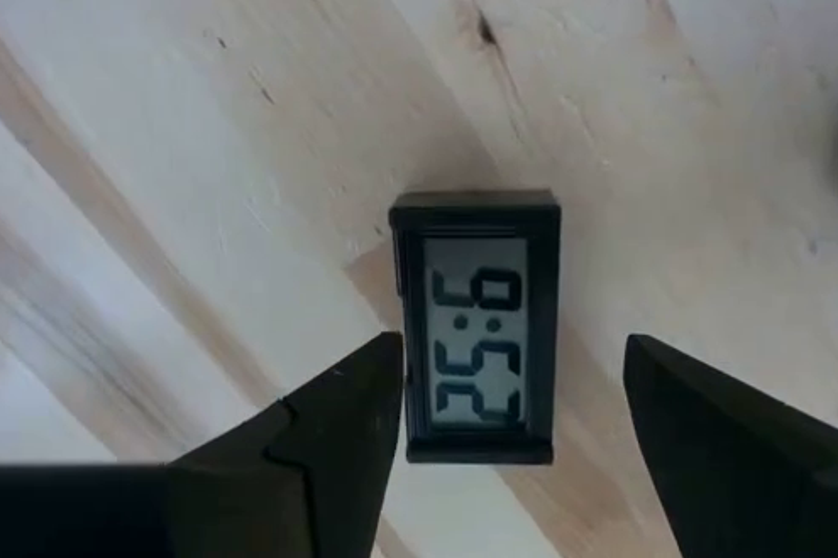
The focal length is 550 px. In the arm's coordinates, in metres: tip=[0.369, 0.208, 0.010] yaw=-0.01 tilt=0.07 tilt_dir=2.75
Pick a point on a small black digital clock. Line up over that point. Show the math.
Small black digital clock: at (478, 328)
Going straight down, the gripper lands at: (516, 341)
Error right in the picture ≈ -0.008 m
Error up in the picture ≈ 0.003 m
Picture right, in the arm's axes = (cos(yaw), sin(yaw)) = (cos(-0.01), sin(-0.01)) = (1.000, -0.010)
Picture up, in the arm's axes = (-sin(yaw), cos(yaw)) = (0.010, 1.000)
Move = error right × picture right + error up × picture up = -0.008 × (1.000, -0.010) + 0.003 × (0.010, 1.000) = (-0.008, 0.003) m
Target = tip + move = (0.369, 0.208) + (-0.008, 0.003) = (0.361, 0.211) m
Length of the move = √((-0.008)² + 0.003²) = 0.009 m
Lined up before moving (within 0.02 m)? 0.009 < 0.02, so yes
